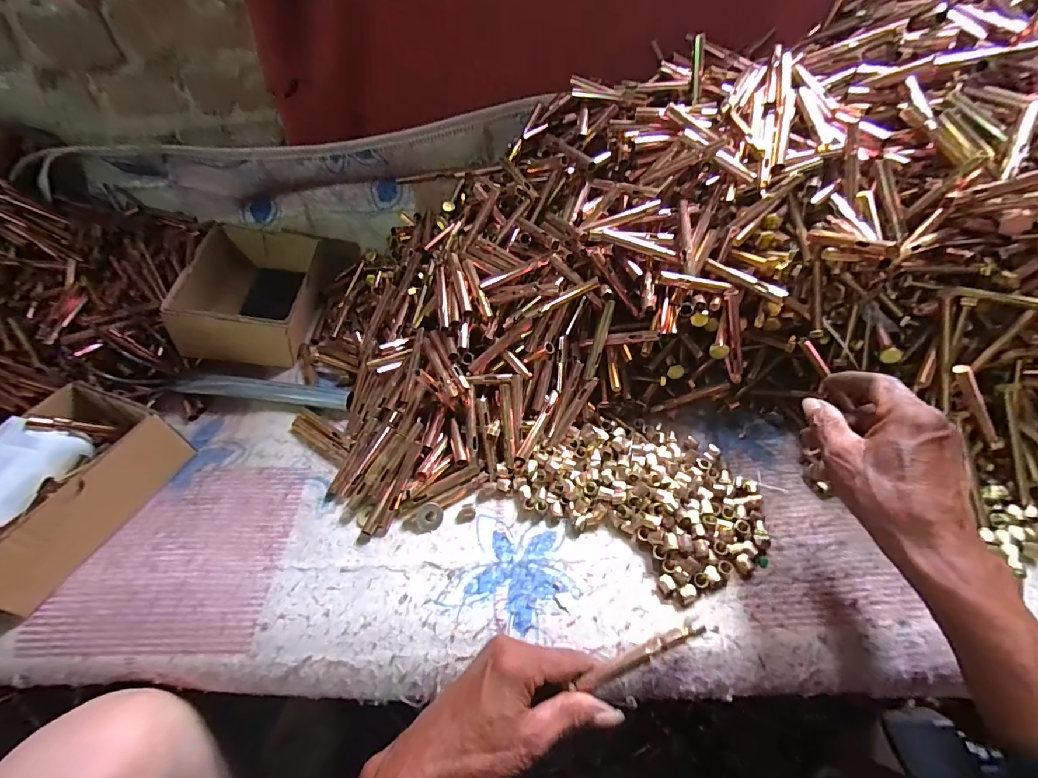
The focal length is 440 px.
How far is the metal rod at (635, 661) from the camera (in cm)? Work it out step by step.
Opposite edges: (578, 690), (703, 624)
Actual size ≈ 10.1 cm
Apparent size = √((703 − 578)² + (690 − 624)²) = 141 px
Distance from the camera = focal length × actual size / apparent size = 440 × 10.1 / 141 = 31.5 cm
